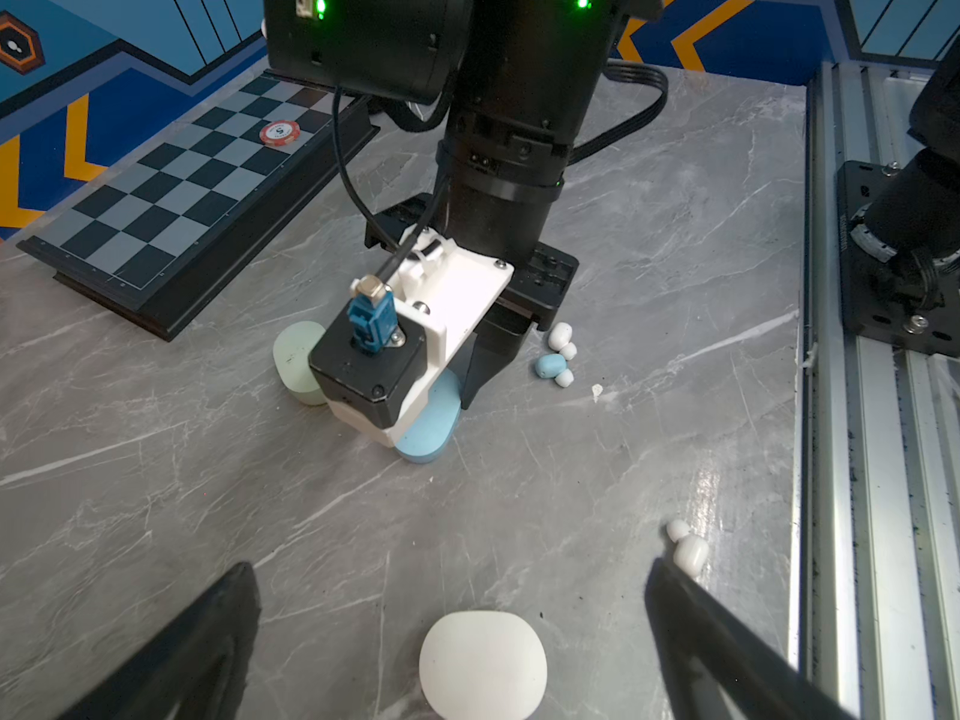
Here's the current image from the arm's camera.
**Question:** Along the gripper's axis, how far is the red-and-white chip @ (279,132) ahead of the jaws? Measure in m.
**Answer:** 0.397 m

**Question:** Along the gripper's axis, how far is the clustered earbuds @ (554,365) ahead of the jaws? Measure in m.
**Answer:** 0.184 m

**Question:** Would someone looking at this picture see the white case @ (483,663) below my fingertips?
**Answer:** yes

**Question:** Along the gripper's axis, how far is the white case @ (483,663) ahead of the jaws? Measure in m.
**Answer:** 0.044 m

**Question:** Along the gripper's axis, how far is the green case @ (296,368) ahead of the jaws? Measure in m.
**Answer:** 0.181 m

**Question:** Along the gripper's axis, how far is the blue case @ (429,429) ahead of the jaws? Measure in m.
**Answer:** 0.137 m

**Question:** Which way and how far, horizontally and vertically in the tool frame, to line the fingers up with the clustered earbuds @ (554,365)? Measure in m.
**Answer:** right 0.074 m / down 0.045 m

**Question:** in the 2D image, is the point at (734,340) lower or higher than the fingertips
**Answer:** higher

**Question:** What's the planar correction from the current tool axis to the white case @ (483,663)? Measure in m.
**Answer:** right 0.016 m / down 0.115 m

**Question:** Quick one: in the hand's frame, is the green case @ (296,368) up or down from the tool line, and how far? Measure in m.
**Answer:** down 0.044 m

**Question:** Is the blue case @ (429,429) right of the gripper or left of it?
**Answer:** left

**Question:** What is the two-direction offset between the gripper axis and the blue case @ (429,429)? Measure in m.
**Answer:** left 0.011 m / down 0.060 m

